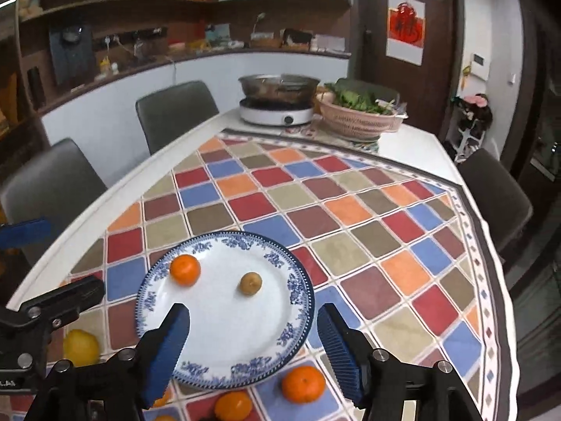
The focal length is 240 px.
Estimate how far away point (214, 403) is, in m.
0.203
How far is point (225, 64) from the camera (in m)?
1.425
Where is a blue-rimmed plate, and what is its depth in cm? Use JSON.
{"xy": [242, 338], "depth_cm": 25.1}
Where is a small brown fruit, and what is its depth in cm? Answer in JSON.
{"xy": [250, 284], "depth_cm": 28.0}
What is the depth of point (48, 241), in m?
0.599
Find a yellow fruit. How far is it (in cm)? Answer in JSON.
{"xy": [82, 349], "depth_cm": 20.0}
